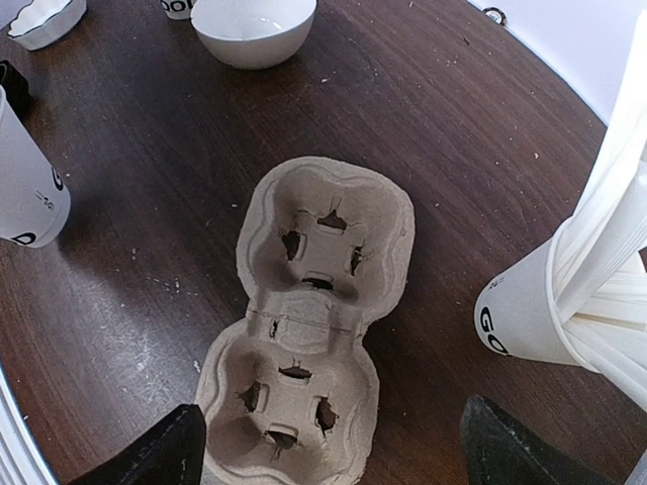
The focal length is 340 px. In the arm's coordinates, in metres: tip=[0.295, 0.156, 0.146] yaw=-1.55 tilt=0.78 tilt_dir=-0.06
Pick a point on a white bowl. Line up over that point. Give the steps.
White bowl: pixel (259, 44)
Where the gripper would land: (319, 390)
Error right in the picture ~ -0.051 m
Error up in the picture ~ 0.255 m
Picture right, in the arm's axes = (cos(yaw), sin(yaw)) = (cos(-1.55), sin(-1.55)) = (0.021, -1.000)
Picture up, in the arm's axes = (-sin(yaw), cos(yaw)) = (1.000, 0.021)
Move = error right * picture right + error up * picture up = -0.051 * (0.021, -1.000) + 0.255 * (1.000, 0.021) = (0.254, 0.056) m
Goal = tip + move = (0.295, 0.156) + (0.254, 0.056) = (0.549, 0.212) m
Length of the move = sqrt(0.254**2 + 0.056**2) = 0.260 m
Already lined up (within 0.02 m)? 0.260 >= 0.02, so no
